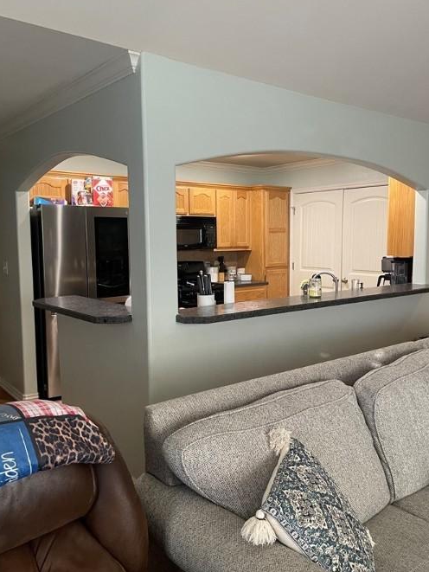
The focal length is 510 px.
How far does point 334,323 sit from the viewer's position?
136 inches

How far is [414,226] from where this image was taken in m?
4.24

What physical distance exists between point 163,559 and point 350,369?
3.79 feet

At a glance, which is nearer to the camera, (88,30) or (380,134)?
(88,30)

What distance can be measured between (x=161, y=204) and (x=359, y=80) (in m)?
1.41

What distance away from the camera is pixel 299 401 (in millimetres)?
1816

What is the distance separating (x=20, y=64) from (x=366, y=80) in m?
1.92

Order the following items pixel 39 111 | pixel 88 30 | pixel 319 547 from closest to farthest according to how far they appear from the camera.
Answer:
pixel 319 547, pixel 88 30, pixel 39 111

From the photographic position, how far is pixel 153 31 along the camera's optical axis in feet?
7.25

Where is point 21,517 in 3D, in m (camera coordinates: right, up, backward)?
(-0.40, -0.48, -1.05)

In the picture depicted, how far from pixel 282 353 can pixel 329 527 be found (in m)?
1.83

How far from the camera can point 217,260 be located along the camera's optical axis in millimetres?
6370

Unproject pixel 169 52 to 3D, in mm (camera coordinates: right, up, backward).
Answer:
(-218, 1122, -2429)

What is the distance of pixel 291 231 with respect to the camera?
648 cm

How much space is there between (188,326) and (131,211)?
0.68 meters

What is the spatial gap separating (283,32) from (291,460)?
6.03 ft

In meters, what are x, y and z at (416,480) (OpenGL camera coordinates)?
(0.79, -0.76, -1.96)

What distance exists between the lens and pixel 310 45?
2422 millimetres

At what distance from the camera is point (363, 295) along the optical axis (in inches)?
138

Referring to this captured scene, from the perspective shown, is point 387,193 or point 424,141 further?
point 387,193

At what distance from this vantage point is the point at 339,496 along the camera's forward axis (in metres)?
1.50

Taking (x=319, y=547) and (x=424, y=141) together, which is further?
(x=424, y=141)

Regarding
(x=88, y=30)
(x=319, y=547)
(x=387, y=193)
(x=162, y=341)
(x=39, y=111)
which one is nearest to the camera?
(x=319, y=547)
